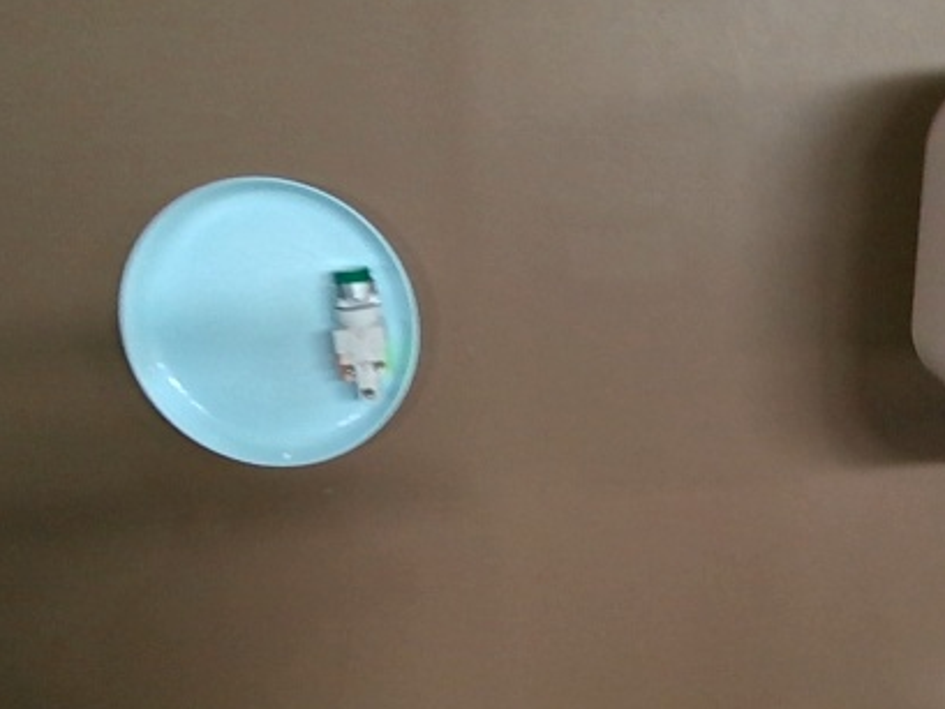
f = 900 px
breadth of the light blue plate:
19 centimetres.
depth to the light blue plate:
56 centimetres.
